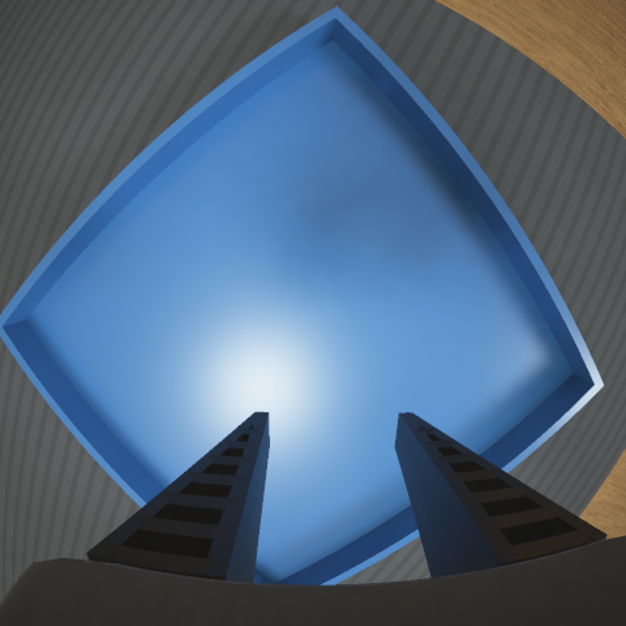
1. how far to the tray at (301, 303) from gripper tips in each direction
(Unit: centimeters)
1.1 left, 2.1 up, 10.4 forward
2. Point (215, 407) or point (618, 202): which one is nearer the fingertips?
point (215, 407)
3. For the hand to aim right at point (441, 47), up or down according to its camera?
up
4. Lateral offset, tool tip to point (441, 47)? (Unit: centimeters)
7.4 right
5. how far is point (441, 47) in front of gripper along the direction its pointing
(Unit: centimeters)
11.6
